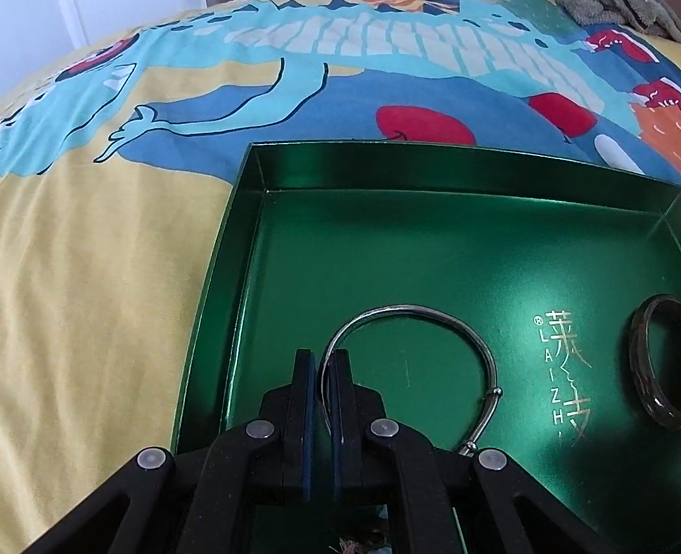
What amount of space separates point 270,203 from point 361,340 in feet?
0.286

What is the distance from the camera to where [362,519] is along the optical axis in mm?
99

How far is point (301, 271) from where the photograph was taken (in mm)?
156

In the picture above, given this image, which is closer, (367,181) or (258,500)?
(258,500)

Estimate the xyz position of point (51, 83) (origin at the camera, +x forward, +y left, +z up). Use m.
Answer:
(0.419, 0.553, 0.373)

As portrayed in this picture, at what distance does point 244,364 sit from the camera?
131 millimetres

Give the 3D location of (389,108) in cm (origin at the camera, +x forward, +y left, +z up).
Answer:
(22.5, -3.6, 11.8)

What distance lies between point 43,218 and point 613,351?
0.359 meters

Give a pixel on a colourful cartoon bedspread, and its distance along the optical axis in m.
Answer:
(29,307), 0.143 m

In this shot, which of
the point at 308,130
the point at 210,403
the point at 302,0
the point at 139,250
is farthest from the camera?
the point at 302,0

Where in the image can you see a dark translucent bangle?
(653,392)

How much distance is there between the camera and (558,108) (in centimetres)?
21.8

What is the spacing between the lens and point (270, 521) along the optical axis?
0.099 metres

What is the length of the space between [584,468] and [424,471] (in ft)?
0.331

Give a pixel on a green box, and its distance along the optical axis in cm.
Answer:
[256,244], 16.2 cm

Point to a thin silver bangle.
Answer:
(456, 326)

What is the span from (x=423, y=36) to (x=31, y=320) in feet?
1.489

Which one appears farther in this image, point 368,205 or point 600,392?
point 368,205

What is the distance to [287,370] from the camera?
0.131m

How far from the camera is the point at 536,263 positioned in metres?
0.157

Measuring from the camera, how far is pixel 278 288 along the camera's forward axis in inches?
5.93
